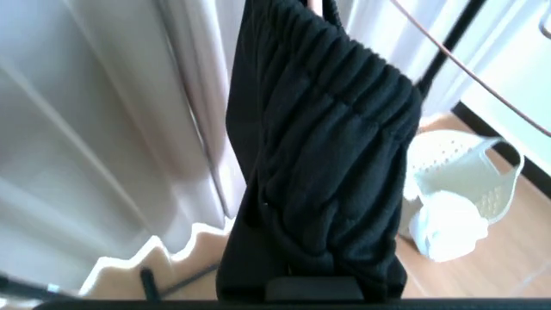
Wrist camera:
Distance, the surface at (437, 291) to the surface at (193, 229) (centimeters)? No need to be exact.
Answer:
97
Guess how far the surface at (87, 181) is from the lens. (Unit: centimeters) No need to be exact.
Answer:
62
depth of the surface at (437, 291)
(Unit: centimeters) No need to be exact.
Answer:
106
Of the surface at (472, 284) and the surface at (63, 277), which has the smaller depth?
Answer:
surface at (63, 277)
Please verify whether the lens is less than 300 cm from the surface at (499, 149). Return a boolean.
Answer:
true
